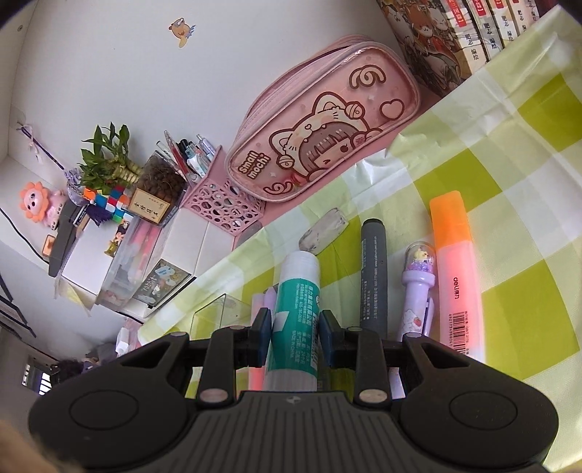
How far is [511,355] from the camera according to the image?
93 millimetres

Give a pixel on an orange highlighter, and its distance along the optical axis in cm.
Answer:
(458, 269), 12.5 cm

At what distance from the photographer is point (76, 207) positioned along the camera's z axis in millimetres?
358

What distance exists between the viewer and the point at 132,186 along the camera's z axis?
33.4cm

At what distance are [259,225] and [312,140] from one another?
15.0 centimetres

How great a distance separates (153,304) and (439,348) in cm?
42.6

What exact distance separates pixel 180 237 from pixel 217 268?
69mm

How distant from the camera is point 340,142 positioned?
0.252 metres

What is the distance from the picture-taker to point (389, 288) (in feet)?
0.562

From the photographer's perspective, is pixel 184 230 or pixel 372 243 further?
pixel 184 230

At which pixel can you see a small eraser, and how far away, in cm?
(324,231), 23.6 cm

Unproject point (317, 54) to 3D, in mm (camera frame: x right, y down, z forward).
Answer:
(27, -220, 240)

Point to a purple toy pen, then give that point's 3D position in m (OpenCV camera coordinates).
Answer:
(418, 287), at (0.071, 0.020, 0.139)

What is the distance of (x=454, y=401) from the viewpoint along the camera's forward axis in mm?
48

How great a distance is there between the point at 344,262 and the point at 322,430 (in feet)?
0.576

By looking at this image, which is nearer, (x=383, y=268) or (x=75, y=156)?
(x=383, y=268)

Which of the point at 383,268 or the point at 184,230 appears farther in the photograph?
the point at 184,230

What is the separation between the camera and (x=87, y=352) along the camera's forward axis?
4.133ft

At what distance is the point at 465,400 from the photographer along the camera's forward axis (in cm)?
4.7

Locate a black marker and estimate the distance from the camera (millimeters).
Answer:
[373,277], 161 millimeters

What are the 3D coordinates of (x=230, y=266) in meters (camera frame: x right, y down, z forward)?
(-0.074, 0.017, 0.318)
